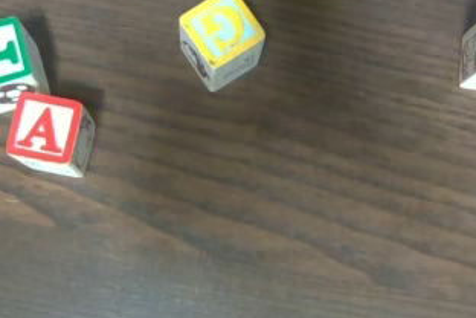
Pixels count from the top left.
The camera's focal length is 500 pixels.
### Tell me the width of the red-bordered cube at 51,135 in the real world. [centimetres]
3.7 cm

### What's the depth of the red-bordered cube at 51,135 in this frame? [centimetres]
22.2 cm

